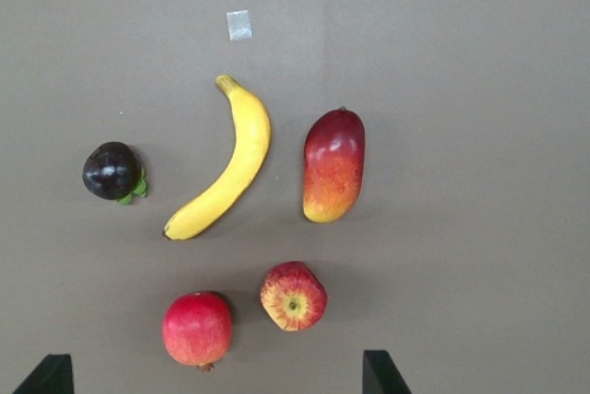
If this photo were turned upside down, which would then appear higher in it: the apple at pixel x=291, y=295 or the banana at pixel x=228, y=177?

the apple

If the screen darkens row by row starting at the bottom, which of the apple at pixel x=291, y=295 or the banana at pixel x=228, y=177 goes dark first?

the apple

